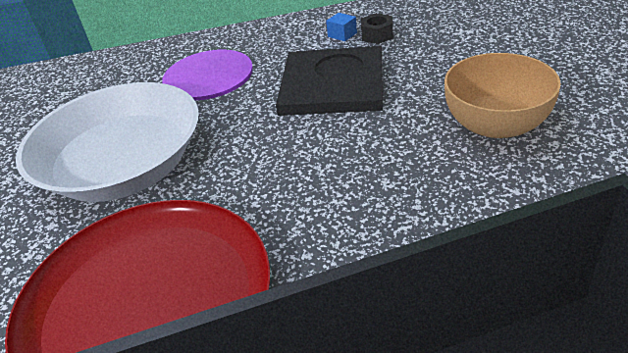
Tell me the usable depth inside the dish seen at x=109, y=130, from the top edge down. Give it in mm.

23

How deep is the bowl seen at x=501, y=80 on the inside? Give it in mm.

33

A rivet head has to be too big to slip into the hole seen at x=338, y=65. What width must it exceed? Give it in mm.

46

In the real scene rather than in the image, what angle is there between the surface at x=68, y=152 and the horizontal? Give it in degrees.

1

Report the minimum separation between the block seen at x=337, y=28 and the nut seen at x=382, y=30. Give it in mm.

5

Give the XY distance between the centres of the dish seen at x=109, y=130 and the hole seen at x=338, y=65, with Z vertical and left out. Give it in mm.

212

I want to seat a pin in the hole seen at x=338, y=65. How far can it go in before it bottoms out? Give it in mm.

3

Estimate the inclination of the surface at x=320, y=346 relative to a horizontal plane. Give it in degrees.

90

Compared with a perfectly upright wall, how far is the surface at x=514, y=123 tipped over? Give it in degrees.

9

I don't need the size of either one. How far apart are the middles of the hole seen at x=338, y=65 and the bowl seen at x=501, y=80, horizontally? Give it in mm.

155

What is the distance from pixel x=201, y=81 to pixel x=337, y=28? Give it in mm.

150

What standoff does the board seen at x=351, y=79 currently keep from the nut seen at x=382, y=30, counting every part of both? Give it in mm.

24

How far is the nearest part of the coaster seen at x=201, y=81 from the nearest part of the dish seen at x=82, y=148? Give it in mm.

27

